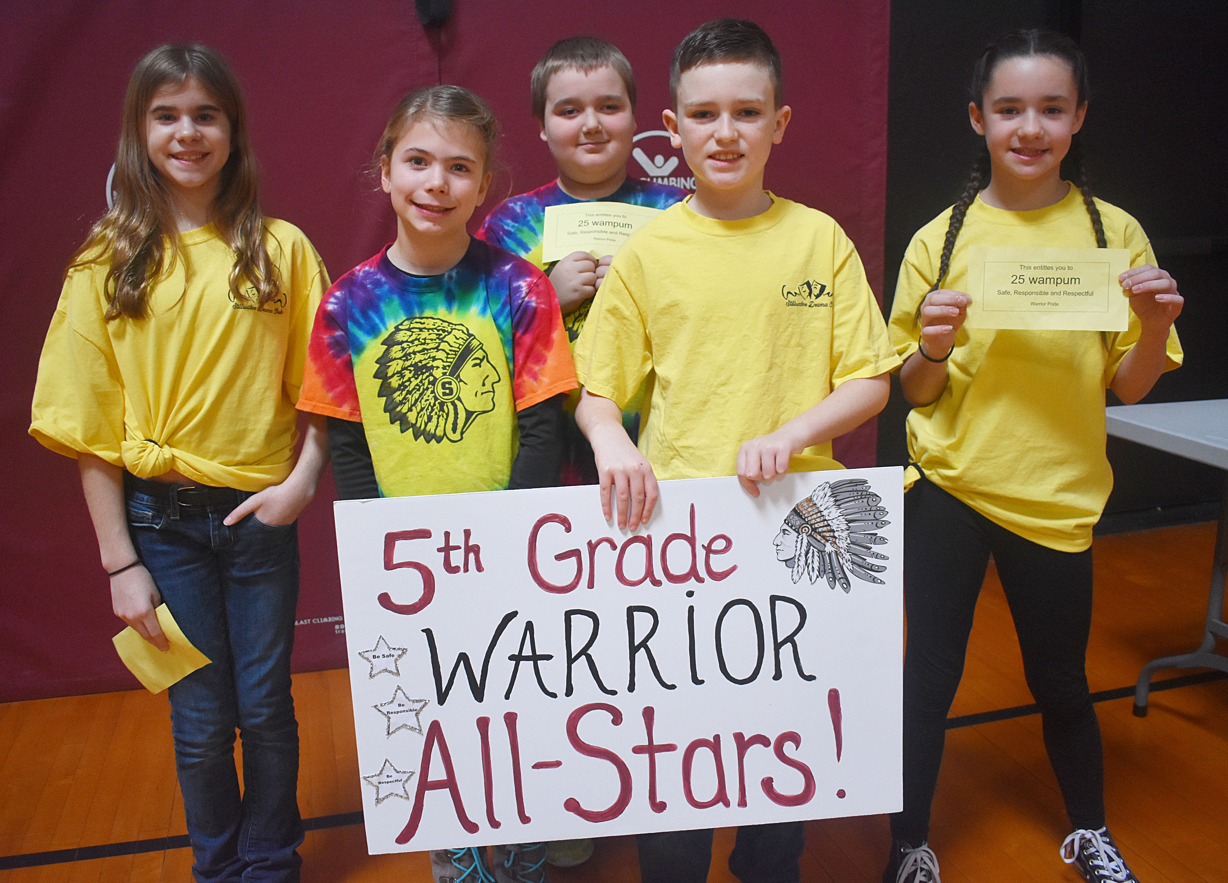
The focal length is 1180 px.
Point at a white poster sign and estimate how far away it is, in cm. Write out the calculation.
Position in the image: (625, 660)
Endpoints: (350, 679), (900, 635)
Size in pixels = sqrt((900 - 350)**2 + (679 - 635)**2) = 552 px
Real size ~ 73.5 cm
Distance from the camera = focal length * real size / size in pixels = 1180 * 73.5 / 552 = 157.1 cm
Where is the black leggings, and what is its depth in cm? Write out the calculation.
Position in the image: (1035, 625)
Endpoints: (936, 485), (1076, 828)
Size in pixels = sqrt((1076 - 936)**2 + (828 - 485)**2) = 370 px
Real size ~ 57.8 cm
Distance from the camera = focal length * real size / size in pixels = 1180 * 57.8 / 370 = 184.3 cm
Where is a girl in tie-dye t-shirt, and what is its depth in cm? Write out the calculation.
Position in the image: (438, 329)
Endpoints: (438, 86), (442, 491)
Size in pixels = sqrt((442 - 438)**2 + (491 - 86)**2) = 405 px
Real size ~ 56.6 cm
Distance from the camera = focal length * real size / size in pixels = 1180 * 56.6 / 405 = 164.9 cm
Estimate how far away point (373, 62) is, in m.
2.462
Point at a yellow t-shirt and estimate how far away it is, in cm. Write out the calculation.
Position in the image: (1021, 383)
Endpoints: (1013, 211), (1028, 538)
Size in pixels = sqrt((1028 - 1013)**2 + (538 - 211)**2) = 327 px
Real size ~ 48.4 cm
Distance from the camera = focal length * real size / size in pixels = 1180 * 48.4 / 327 = 174.7 cm
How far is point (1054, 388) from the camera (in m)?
1.738
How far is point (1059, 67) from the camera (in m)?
1.670
